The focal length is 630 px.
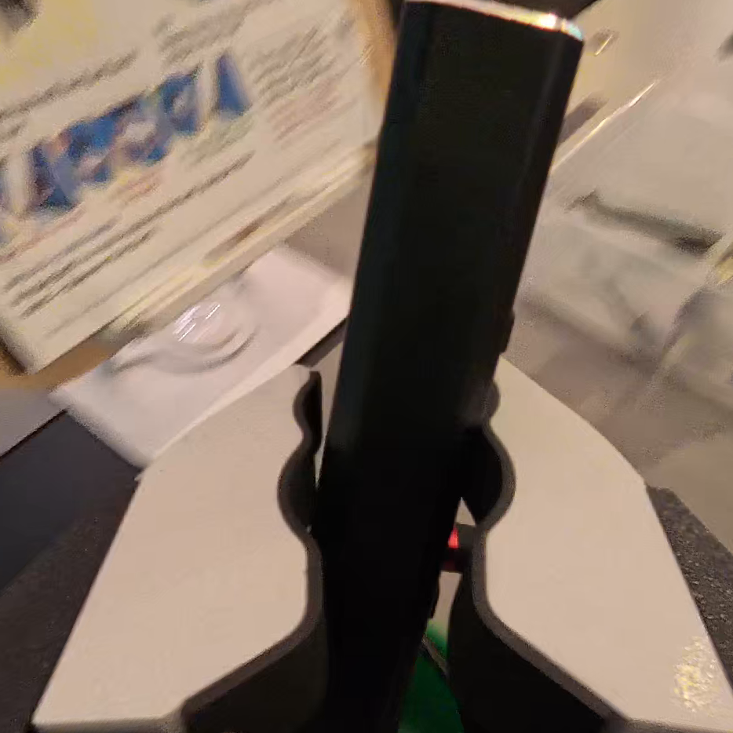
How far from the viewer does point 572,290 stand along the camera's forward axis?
1.700ft

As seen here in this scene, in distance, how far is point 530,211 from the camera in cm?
8.7

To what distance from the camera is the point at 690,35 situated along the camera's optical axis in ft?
3.090

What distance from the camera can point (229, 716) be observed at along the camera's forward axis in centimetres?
6.4

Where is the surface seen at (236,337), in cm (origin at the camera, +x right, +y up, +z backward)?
(-10.3, 1.9, -52.0)

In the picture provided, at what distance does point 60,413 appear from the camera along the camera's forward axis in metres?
0.483

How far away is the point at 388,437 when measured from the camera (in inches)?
3.87

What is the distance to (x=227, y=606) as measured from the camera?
7.3cm

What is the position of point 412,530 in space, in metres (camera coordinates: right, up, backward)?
(0.008, -0.028, -0.102)

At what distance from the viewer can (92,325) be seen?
335 millimetres

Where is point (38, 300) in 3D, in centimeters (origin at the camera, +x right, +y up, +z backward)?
(-15.7, 2.9, -31.8)

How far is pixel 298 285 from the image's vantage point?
566mm
